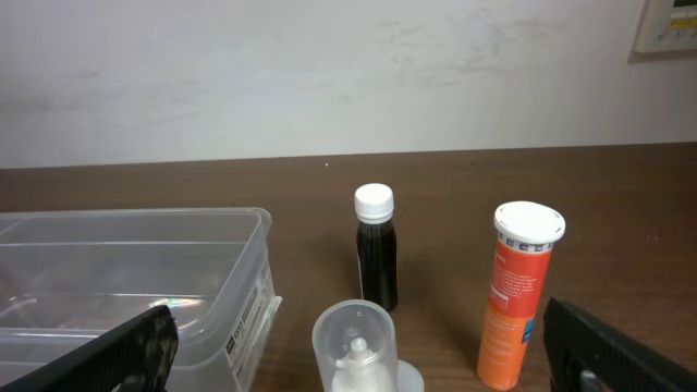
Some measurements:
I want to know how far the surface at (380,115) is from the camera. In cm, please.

About 58.1 cm.

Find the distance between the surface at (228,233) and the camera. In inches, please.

About 12.0 in.

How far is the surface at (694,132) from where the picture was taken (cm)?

About 53.0 cm.

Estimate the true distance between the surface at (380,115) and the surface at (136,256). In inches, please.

About 15.8 in.

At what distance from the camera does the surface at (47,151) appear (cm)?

About 70.8 cm.

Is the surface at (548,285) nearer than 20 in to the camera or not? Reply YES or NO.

YES.

